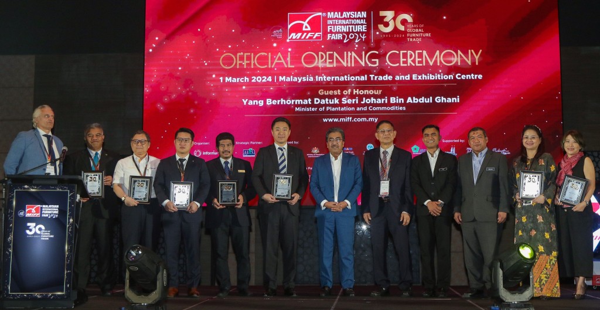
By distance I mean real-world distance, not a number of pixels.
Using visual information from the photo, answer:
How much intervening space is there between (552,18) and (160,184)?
183 inches

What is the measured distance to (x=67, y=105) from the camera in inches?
268

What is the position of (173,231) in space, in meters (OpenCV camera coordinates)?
(-1.18, 0.71, 5.33)

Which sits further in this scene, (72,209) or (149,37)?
(149,37)

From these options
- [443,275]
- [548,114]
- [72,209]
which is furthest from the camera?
[548,114]

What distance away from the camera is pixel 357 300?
16.1 ft

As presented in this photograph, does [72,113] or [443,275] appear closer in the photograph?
[443,275]

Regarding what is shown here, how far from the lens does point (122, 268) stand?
6375mm

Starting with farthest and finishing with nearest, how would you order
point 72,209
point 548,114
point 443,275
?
point 548,114 → point 443,275 → point 72,209

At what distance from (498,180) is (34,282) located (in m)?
3.99

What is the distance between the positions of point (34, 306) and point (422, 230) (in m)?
3.29

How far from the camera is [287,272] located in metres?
5.29

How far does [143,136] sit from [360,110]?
2.42 m

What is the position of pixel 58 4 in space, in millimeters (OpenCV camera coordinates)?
(-2948, -1830, 6973)

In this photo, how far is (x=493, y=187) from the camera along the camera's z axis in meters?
5.23

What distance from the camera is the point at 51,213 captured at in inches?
170

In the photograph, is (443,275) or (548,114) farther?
(548,114)

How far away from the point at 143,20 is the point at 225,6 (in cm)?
104

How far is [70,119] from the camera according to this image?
6.80 metres

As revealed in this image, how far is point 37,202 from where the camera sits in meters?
4.32

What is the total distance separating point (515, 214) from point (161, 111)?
3.97 meters

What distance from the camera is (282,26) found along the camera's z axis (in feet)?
21.8

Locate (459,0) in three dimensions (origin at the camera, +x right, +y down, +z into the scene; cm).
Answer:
(182, -176, 651)
